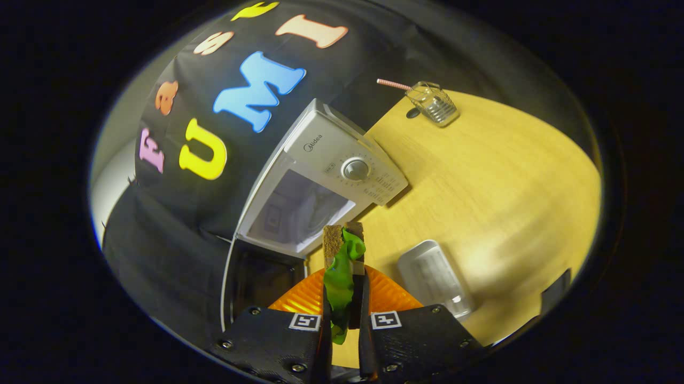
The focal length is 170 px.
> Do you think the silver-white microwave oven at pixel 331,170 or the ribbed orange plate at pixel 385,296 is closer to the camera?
the ribbed orange plate
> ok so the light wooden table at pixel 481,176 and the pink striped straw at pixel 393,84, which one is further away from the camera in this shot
the pink striped straw
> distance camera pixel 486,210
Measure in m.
0.222 meters
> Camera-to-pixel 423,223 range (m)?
0.307 meters
